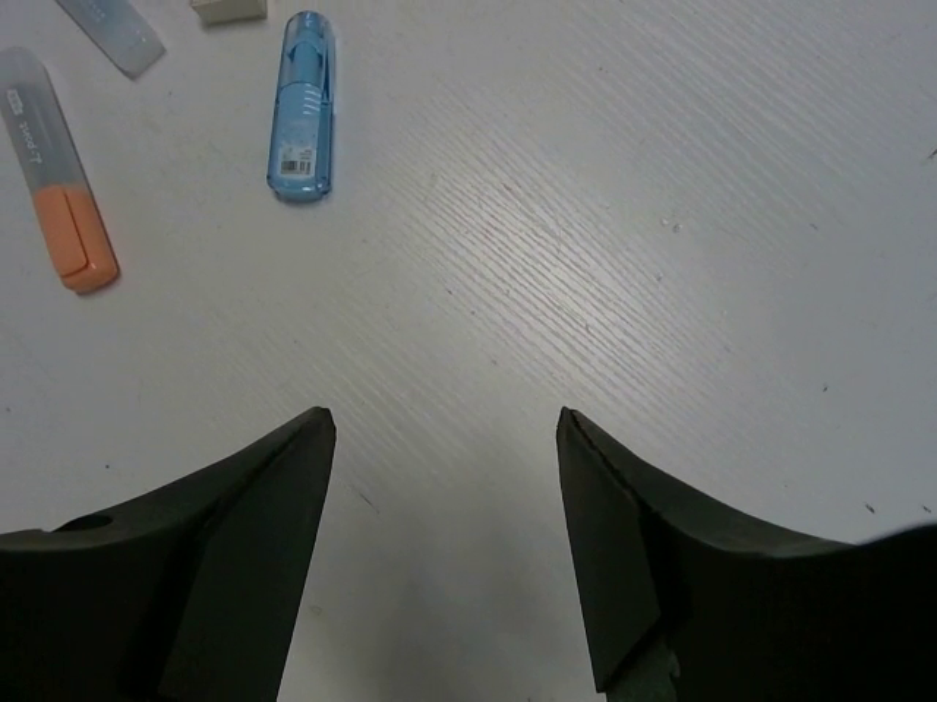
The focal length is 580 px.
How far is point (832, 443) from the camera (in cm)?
23.4
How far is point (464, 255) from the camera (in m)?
0.251
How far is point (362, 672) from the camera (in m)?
0.241
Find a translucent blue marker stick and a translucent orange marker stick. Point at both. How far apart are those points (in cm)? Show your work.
Translucent blue marker stick: at (300, 139), depth ≈ 24.8 cm
Translucent orange marker stick: at (63, 201), depth ≈ 25.2 cm
Gap in the image plane ≈ 11.0 cm
Depth gap = 25.2 - 24.8 = 0.4 cm
Total distance = sqrt(gap in the image plane^2 + depth gap^2) = sqrt(11.0^2 + 0.4^2) = 11.0 cm
